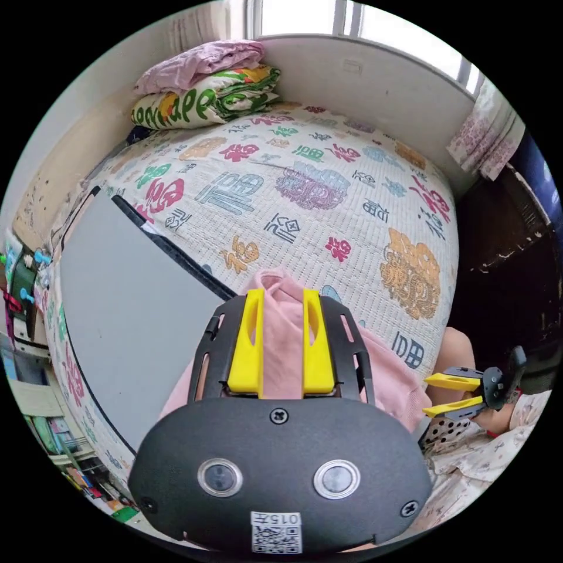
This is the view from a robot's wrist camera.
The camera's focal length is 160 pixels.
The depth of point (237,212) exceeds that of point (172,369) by 0.138 m.
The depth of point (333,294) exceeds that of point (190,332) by 0.056 m.
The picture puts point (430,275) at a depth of 0.366 m.
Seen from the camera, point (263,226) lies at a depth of 0.387 m.
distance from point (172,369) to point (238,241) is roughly 0.318 m
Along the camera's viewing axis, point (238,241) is 0.372 m out.
